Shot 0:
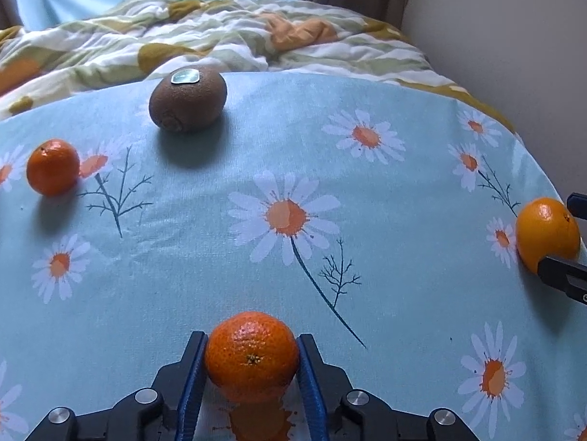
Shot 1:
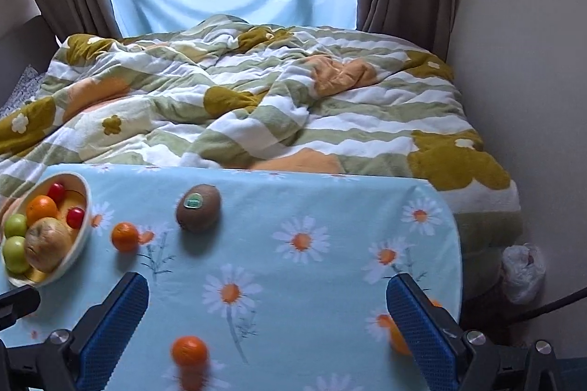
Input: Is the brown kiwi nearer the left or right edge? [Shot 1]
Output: left
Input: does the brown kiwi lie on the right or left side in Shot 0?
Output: left
